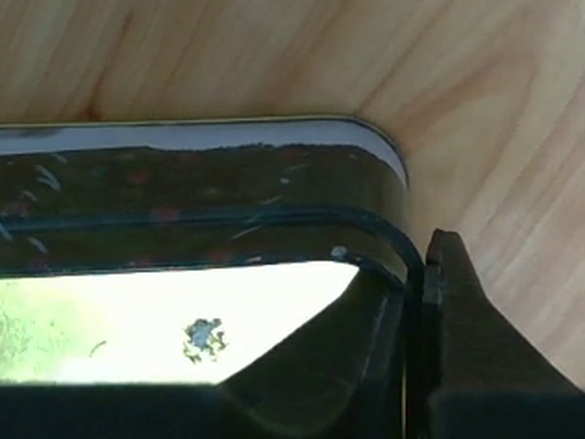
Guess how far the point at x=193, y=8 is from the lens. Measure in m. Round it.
0.16 meters
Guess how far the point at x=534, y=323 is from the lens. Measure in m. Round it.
0.17 meters
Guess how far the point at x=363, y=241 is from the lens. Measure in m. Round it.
0.13 meters
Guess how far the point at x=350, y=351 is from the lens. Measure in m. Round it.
0.09 meters
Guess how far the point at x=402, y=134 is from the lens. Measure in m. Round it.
0.16 meters
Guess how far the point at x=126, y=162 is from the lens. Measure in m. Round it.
0.15 meters
